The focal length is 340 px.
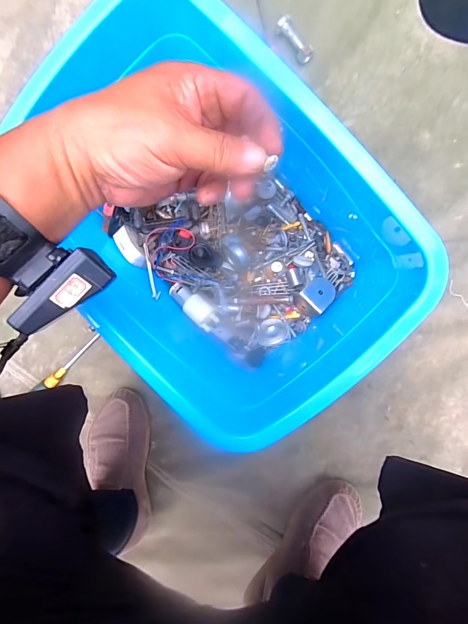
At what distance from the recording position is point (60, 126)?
0.193 meters

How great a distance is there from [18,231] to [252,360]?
0.364 m

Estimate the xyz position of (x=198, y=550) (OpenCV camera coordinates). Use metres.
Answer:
(-0.061, 0.416, 0.587)

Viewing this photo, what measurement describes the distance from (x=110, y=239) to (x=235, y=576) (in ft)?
1.956

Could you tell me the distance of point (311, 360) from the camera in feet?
1.661

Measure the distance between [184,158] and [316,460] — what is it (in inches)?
19.52

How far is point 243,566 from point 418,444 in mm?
359

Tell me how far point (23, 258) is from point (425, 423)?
0.547 meters

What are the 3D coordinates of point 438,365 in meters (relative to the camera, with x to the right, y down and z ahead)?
(0.299, 0.078, 0.490)

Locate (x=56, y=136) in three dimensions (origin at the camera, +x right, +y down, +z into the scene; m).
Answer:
(-0.102, -0.101, 0.193)

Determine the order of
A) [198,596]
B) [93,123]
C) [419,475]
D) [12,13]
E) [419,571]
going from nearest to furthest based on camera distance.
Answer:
[93,123]
[419,571]
[419,475]
[12,13]
[198,596]

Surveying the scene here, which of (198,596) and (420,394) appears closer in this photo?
(420,394)

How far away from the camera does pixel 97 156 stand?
19.6 cm

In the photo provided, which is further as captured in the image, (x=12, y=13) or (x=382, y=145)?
(x=12, y=13)

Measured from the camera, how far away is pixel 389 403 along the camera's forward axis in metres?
0.508

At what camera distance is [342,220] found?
46.9 centimetres

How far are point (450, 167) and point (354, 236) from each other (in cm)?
15.5

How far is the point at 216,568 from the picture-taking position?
588 millimetres

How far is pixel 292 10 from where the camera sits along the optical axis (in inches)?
17.91

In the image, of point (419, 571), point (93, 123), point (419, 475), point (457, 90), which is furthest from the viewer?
point (457, 90)

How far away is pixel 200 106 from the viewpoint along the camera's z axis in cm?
20.9

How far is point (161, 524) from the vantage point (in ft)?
1.913

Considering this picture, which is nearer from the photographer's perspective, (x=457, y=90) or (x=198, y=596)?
(x=457, y=90)
